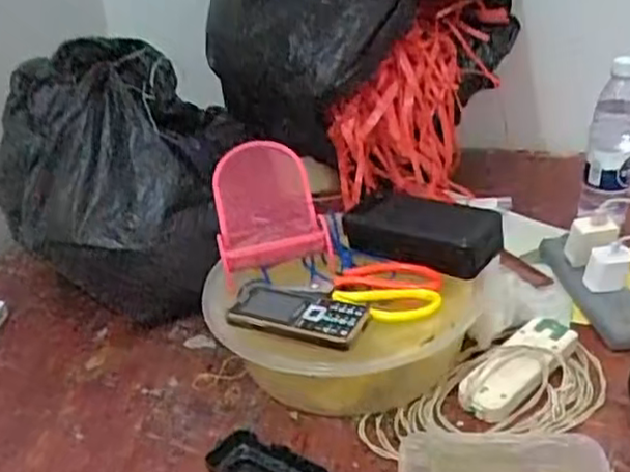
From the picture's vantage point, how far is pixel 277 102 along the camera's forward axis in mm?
921

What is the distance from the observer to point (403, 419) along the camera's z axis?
67.3 centimetres

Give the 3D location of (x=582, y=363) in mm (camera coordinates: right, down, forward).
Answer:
(267, 128, 711)

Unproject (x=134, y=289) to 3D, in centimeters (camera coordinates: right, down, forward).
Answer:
(-20.6, 6.1, 80.7)

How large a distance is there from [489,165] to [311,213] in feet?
1.564

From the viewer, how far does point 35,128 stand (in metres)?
0.813

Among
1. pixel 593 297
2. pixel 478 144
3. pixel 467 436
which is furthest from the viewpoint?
pixel 478 144

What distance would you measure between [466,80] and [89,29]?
25.60 inches

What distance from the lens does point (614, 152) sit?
2.955 feet

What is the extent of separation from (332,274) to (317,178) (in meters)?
0.261

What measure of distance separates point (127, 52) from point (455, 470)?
612mm

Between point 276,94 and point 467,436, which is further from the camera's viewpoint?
point 276,94

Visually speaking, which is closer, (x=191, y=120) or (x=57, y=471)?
(x=57, y=471)

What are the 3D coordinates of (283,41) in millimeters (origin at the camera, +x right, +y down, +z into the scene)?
(-37, -225, 824)

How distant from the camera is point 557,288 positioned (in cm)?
80.3

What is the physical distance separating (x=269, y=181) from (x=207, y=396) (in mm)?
245

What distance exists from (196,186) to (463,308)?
13.23 inches

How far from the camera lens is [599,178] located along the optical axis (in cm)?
90.1

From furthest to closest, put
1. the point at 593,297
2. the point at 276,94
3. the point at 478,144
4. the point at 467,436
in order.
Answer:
the point at 478,144, the point at 276,94, the point at 593,297, the point at 467,436

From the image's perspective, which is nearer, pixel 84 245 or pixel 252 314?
pixel 252 314

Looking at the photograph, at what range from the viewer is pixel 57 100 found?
2.673ft

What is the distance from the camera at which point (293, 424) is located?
2.220 feet

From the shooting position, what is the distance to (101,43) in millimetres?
877
